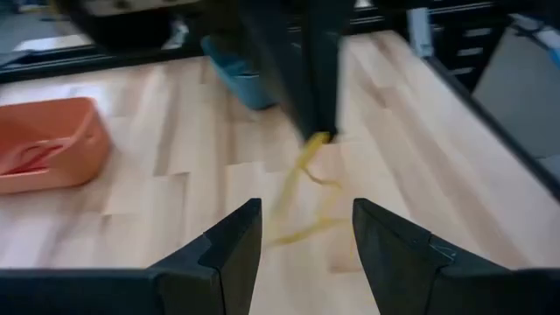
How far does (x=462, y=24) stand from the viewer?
21.22 inches

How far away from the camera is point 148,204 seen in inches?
11.92

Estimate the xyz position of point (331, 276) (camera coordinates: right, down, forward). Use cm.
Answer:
(4.1, 9.9, 23.8)

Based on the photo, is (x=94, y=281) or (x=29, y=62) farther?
(x=29, y=62)

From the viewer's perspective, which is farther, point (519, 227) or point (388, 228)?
point (519, 227)

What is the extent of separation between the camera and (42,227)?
11.52 inches

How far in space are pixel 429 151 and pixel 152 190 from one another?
316mm

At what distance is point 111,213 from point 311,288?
221 mm

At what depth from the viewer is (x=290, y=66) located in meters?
0.108

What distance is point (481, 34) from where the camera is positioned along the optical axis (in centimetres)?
55.4

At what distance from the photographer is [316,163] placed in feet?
1.062

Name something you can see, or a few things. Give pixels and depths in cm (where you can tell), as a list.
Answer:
- orange basket (44, 144): 37.1 cm
- yellow rubber band (305, 178)

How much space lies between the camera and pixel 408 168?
309mm

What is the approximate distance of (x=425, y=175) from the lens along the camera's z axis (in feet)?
0.988

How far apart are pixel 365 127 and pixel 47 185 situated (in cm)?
37.5

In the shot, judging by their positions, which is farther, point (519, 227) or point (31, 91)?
point (31, 91)

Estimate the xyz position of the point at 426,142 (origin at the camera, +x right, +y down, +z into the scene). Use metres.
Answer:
(0.170, -0.021, 0.333)

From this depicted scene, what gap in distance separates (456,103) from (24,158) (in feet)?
1.854
